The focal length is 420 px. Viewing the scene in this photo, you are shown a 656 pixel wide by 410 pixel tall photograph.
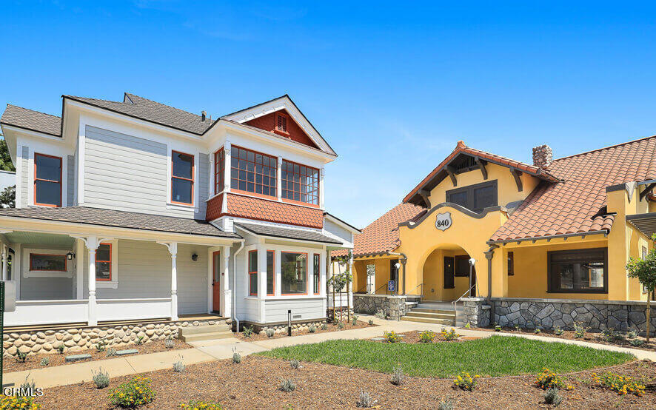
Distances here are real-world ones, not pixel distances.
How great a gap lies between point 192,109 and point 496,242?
44.2ft

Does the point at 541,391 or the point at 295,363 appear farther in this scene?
the point at 295,363

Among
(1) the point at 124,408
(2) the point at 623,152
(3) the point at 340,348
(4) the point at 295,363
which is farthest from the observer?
(2) the point at 623,152

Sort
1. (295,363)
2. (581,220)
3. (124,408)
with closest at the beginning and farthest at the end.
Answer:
(124,408) < (295,363) < (581,220)

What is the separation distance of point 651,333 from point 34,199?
19035 mm

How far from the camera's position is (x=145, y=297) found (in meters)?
13.4

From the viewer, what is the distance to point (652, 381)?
7.35 m

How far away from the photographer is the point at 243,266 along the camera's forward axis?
46.4 ft

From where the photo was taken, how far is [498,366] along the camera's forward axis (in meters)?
8.19

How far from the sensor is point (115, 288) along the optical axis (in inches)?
511

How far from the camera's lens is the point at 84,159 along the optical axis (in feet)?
41.5

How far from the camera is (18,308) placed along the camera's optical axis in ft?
33.9

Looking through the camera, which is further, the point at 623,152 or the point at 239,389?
the point at 623,152

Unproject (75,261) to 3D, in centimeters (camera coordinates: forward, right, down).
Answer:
(1341, -804, 181)

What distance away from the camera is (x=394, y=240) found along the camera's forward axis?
1992cm

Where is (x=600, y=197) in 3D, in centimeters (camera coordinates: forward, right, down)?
(1434, 931, -27)

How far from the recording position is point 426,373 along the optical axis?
7.76 meters

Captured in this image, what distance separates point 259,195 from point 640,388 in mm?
11547

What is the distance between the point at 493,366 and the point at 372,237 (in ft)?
45.6

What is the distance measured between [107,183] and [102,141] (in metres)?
1.30

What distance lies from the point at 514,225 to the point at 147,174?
12843 mm

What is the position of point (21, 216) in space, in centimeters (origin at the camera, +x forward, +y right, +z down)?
(1008, -736, 28)

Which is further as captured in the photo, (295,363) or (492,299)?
(492,299)
